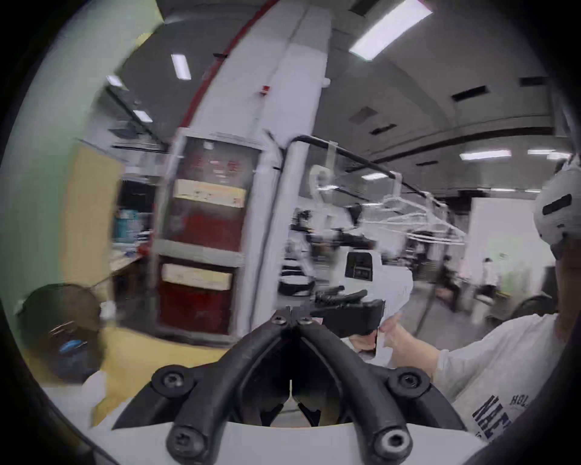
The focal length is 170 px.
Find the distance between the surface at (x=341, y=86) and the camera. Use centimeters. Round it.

299 cm

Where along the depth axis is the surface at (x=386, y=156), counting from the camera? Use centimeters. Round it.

456 cm

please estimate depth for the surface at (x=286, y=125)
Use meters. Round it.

1.32 m

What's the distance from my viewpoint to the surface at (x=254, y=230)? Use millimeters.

1105 mm

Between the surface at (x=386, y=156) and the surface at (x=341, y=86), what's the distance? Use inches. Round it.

104 in

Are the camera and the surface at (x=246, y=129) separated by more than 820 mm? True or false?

true

